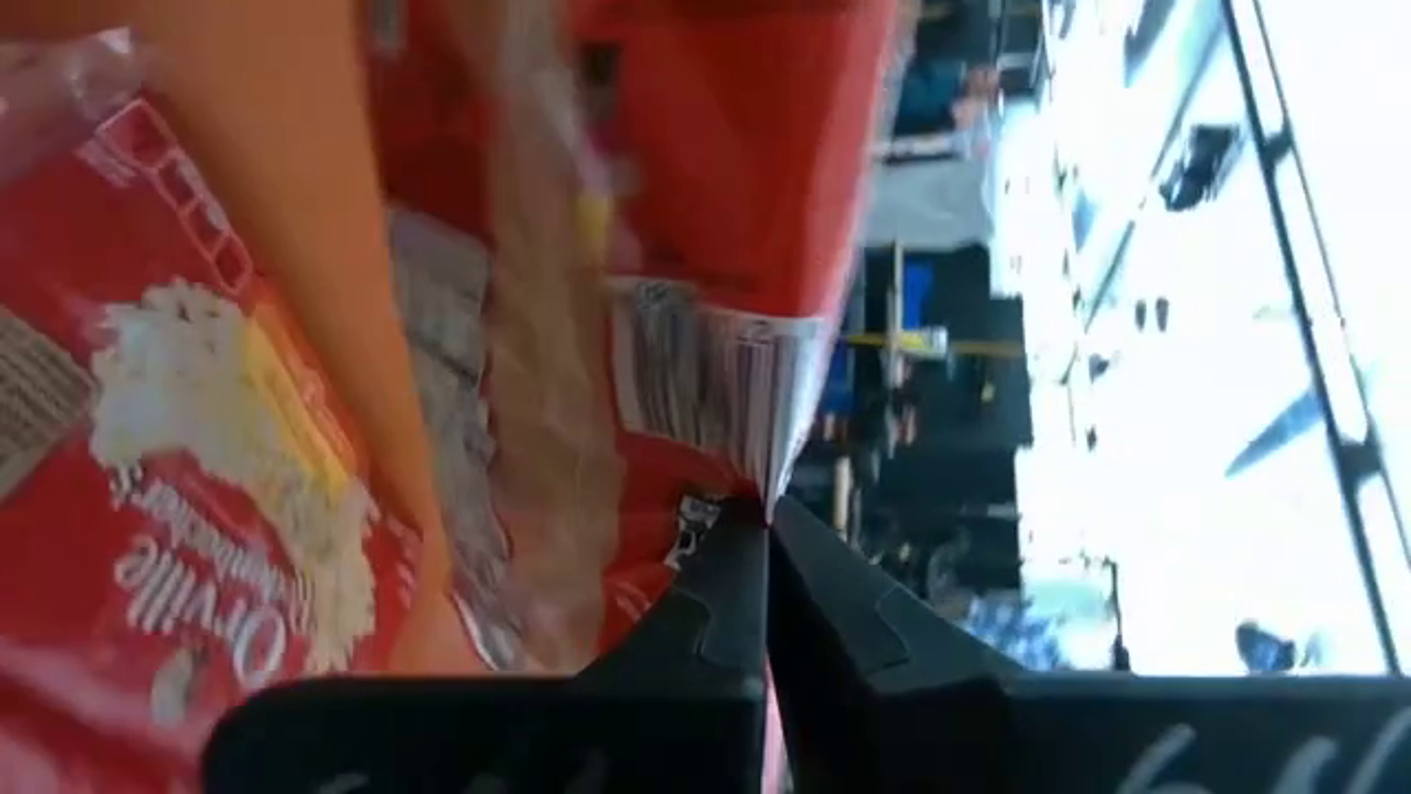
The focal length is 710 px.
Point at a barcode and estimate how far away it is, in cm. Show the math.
Position in the image: (713, 367)
Endpoints: (613, 361), (810, 417)
Apparent span = √((810 - 613)² + (417 - 361)²) = 205 px
True span ≈ 2.9 cm
Depth = focal length · true span / apparent span = 710 · 2.9 / 205 = 10.0 cm
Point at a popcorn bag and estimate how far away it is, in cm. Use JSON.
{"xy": [625, 140], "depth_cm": 8.8}
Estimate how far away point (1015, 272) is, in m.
3.794
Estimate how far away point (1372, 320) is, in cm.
252.1
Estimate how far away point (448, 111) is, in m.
0.096
